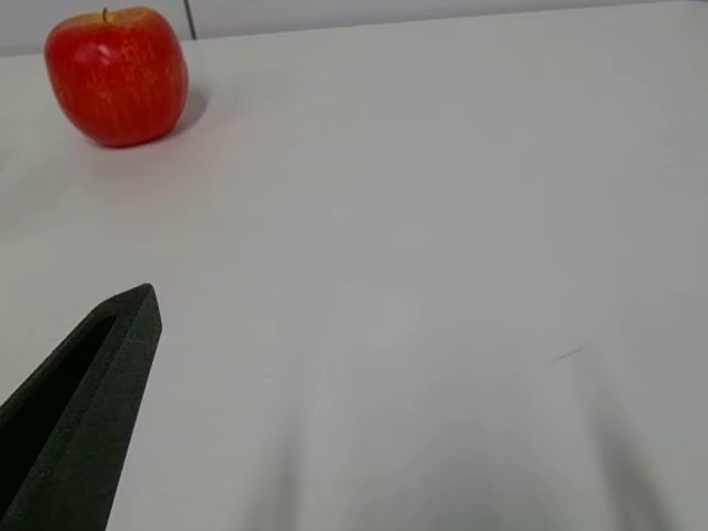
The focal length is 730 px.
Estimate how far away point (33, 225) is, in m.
0.380
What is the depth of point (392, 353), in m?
0.280
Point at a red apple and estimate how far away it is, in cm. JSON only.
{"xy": [111, 50], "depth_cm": 40.3}
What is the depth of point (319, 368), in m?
0.276
